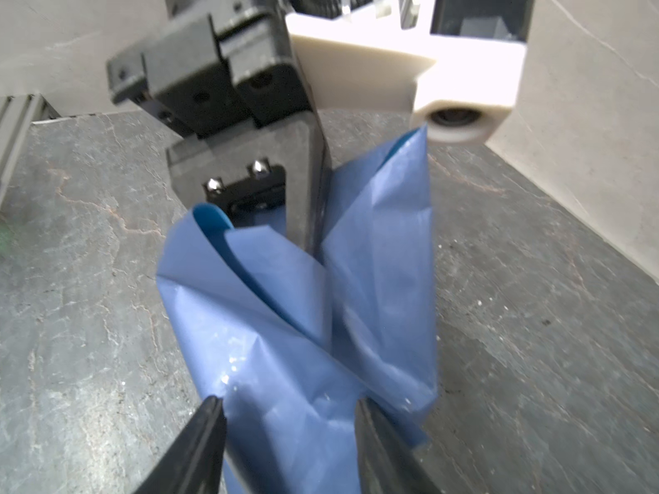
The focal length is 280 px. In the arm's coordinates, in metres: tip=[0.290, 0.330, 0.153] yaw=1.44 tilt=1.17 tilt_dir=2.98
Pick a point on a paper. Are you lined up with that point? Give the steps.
Paper: pixel (296, 345)
Going straight down, the gripper lands at: (293, 408)
Error right in the picture ≈ -0.001 m
Error up in the picture ≈ 0.013 m
Picture right, in the arm's axes = (cos(yaw), sin(yaw)) = (cos(1.44), sin(1.44)) = (0.130, 0.991)
Picture up, in the arm's axes = (-sin(yaw), cos(yaw)) = (-0.991, 0.130)
Move = error right × picture right + error up × picture up = -0.001 × (0.130, 0.991) + 0.013 × (-0.991, 0.130) = (-0.013, 0.001) m
Target = tip + move = (0.290, 0.330) + (-0.013, 0.001) = (0.277, 0.331) m
Length of the move = √((-0.013)² + 0.001²) = 0.013 m
Lined up (within 0.02 m)? 0.013 < 0.02, so yes
